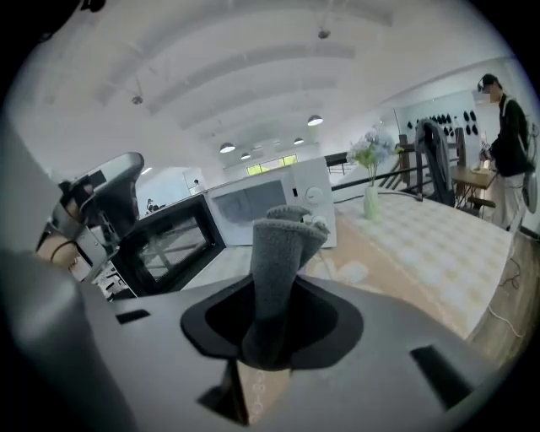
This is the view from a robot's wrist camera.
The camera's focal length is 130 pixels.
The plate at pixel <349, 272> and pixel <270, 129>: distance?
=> about 6.79 m
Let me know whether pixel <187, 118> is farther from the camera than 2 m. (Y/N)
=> Y
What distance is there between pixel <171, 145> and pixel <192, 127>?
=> about 1.08 m
